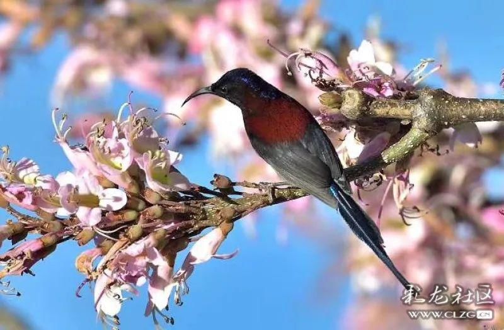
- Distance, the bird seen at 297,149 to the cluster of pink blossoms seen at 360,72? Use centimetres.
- 6.1 cm
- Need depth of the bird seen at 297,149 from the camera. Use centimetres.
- 41.6 cm
